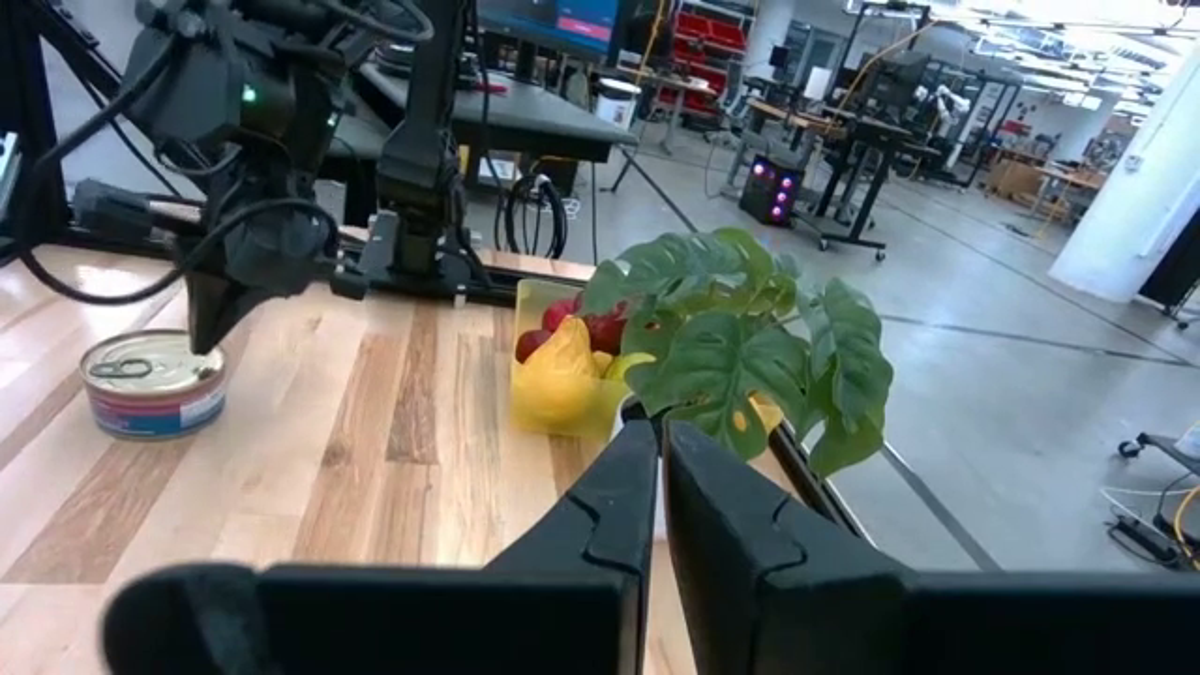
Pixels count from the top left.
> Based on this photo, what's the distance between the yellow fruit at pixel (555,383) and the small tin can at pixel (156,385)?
Roughly 0.287 meters.
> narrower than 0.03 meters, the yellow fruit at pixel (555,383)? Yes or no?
No.
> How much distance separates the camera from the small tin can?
Roughly 0.417 meters.
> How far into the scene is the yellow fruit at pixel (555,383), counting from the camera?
The camera is 0.520 meters from the yellow fruit at pixel (555,383).
